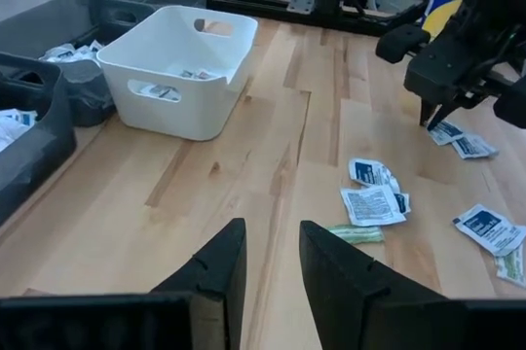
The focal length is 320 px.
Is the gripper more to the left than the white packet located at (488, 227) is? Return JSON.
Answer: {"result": true}
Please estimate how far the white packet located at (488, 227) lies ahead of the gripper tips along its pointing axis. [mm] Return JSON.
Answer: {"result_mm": 170}
